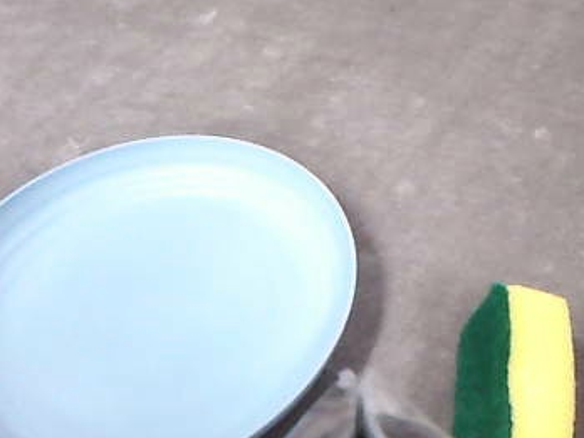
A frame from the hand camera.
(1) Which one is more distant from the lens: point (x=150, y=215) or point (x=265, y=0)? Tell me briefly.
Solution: My answer is point (x=265, y=0).
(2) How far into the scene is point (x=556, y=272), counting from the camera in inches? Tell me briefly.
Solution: It's about 13.6 inches away.
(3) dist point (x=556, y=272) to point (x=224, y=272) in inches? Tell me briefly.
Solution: I get 6.3 inches.
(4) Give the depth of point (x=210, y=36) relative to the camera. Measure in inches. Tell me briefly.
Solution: 20.5 inches from the camera.
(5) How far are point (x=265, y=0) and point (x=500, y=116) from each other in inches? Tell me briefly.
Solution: Looks like 7.9 inches.
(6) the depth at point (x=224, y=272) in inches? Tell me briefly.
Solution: About 14.6 inches.
